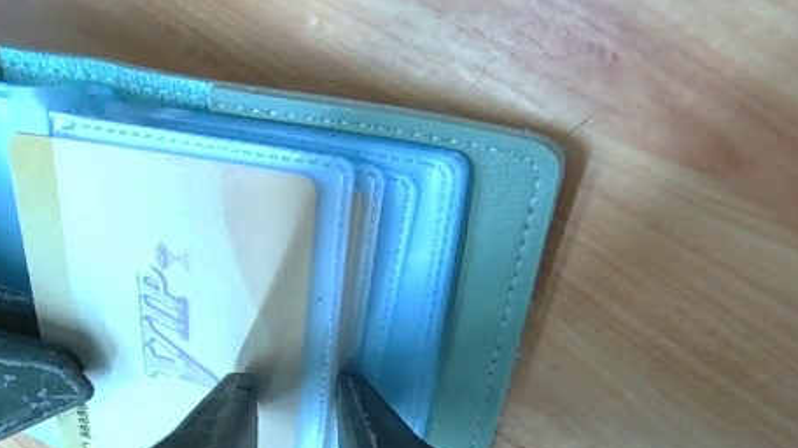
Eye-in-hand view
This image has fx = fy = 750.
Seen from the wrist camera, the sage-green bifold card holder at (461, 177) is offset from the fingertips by 3.0 centimeters to the right.
